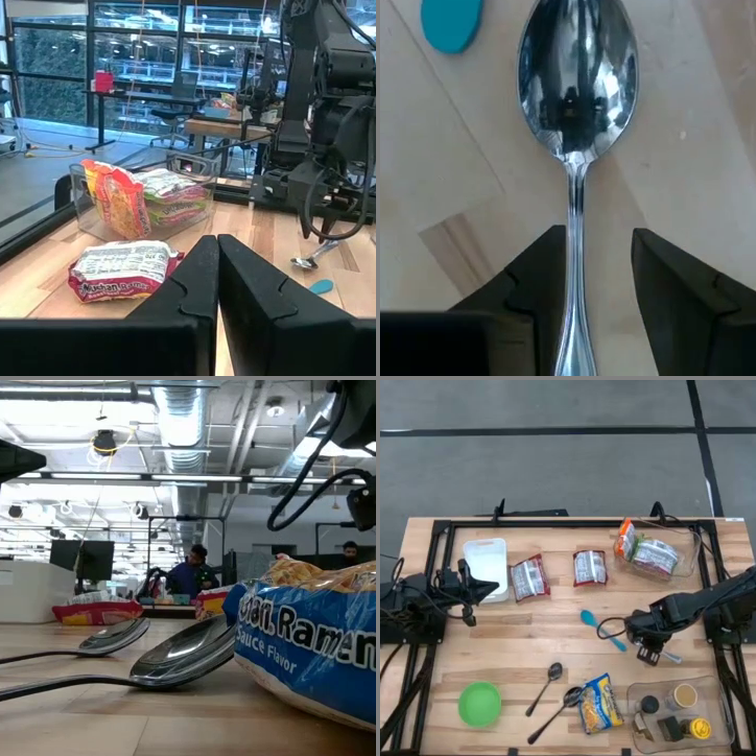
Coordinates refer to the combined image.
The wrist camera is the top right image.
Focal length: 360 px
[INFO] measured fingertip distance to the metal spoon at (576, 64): 2.1 in
